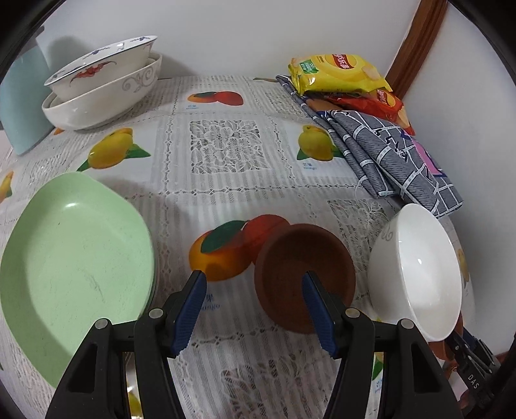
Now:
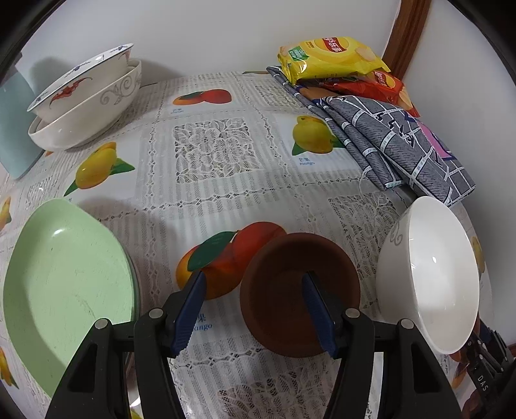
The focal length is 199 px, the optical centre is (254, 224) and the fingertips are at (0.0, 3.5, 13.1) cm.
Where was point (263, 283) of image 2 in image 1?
[271, 266]
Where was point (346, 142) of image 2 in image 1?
[346, 153]
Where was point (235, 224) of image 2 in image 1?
[246, 215]
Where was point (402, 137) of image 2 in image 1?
[397, 152]
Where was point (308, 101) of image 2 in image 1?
[313, 112]
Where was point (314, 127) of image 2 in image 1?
[317, 137]
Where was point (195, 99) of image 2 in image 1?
[209, 98]
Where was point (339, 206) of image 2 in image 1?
[337, 207]
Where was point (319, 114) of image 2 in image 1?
[322, 125]
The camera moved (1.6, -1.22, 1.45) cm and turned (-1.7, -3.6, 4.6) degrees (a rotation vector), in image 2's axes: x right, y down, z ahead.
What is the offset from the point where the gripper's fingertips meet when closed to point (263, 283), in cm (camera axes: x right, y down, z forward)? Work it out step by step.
In image 1: (271, 266)
Lens distortion: small
Without the rotation = (271, 266) rotated by (1.7, 3.6, -4.6) degrees = (287, 258)
Parallax in y = 258 − 283 = -25 px
Pixels from centre = 258 − 224 = 34 px
Depth = (focal length × move down − pixels from centre × move ahead) / parallax = (199 × (-1.22) − 34 × 1.45) / (-25) = (-242.78 − 49.3) / (-25) = -292.08 / (-25) = 11.7 cm
Right of the camera = (x − centre x) × depth / focal length = (263 − 254) × 11.7 / 199 = 0.5 cm
Down from the camera = (y − centre y) × depth / focal length = (283 − 224) × 11.7 / 199 = 3.5 cm
From the fingertips = (right, down, depth) − fingertips = (0.5, 3.5, 11.7) − (0.0, 3.5, 13.1) = (0.5, 0.0, -1.4) cm
Between the fingers? yes
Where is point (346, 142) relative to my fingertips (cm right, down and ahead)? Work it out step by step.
In image 1: (346, 153)
Lens distortion: too large to triangulate
Estimated depth ≈ 20.0 cm
Right of the camera ≈ 10.7 cm
Down from the camera ≈ -9.6 cm
From the fingertips = (right, down, depth) − fingertips = (10.7, -9.6, 20.0) − (0.0, 3.5, 13.1) = (10.7, -13.1, 6.9) cm
Between the fingers? no
